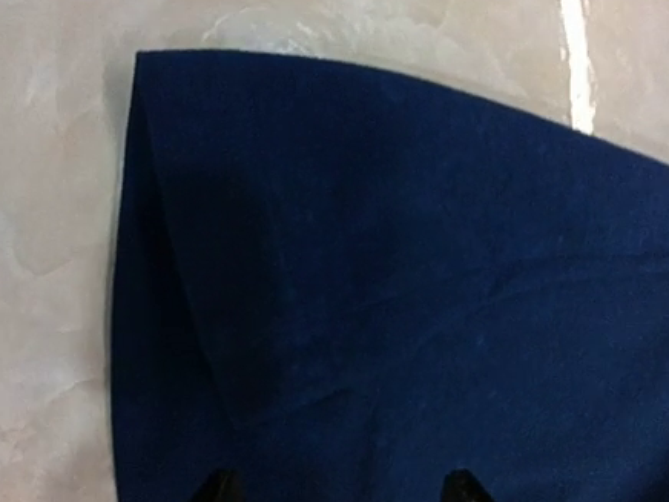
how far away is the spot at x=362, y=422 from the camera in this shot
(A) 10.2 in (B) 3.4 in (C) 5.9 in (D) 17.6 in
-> C
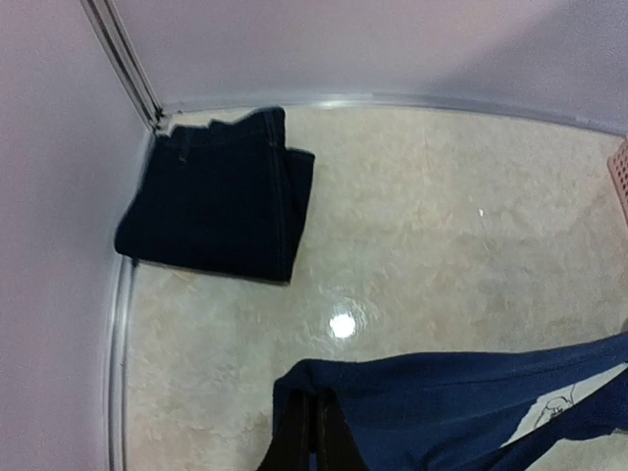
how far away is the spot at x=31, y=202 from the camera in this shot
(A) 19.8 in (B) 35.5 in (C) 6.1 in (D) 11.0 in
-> D
